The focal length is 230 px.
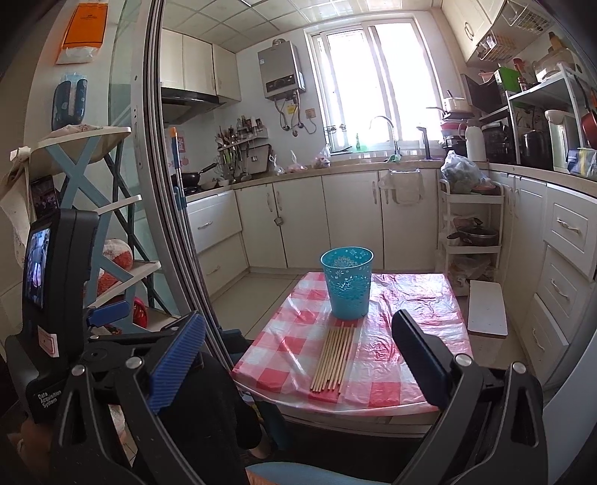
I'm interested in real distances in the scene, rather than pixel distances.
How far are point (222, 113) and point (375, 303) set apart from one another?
7.757 feet

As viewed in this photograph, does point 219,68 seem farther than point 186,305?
Yes

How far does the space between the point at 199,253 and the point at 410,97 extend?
82.06 inches

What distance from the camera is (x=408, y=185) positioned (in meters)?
1.130

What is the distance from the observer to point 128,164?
1.702 feet

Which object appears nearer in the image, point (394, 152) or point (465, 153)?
point (465, 153)

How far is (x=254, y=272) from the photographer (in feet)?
6.478

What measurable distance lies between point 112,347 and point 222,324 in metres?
1.379

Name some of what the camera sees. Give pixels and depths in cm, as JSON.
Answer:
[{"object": "perforated turquoise plastic cup", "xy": [347, 281], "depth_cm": 51.3}, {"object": "bare wooden chopsticks", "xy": [333, 360], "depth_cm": 43.7}]

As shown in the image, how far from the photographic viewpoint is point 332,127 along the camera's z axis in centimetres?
180.5

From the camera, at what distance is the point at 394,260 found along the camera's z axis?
1.454 metres

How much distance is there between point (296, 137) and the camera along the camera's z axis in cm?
191.2

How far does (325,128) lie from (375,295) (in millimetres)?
1664

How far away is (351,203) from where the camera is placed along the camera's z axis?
1.434 meters

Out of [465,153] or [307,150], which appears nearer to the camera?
[465,153]

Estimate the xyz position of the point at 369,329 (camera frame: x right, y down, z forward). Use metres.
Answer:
(0.171, 0.194, 0.512)

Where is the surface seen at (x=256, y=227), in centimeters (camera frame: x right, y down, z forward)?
(-32.6, -17.1, 177.6)

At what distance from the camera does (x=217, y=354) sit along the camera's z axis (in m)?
0.709
